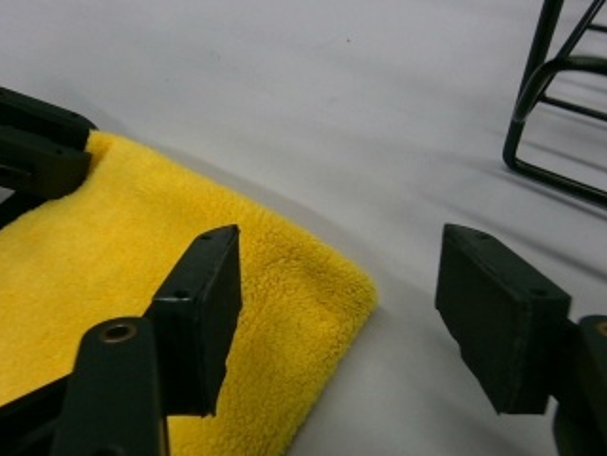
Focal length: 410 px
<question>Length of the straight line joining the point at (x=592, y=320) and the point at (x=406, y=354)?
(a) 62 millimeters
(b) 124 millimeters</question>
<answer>(a) 62 millimeters</answer>
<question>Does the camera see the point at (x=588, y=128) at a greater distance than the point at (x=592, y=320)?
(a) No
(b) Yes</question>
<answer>(b) Yes</answer>
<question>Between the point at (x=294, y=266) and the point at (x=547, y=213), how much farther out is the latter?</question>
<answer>20 millimeters</answer>
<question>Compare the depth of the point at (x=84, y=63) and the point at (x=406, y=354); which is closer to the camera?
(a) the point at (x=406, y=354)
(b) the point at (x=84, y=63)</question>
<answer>(a) the point at (x=406, y=354)</answer>
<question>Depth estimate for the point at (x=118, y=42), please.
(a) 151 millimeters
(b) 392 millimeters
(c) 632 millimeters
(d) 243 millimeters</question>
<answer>(d) 243 millimeters</answer>
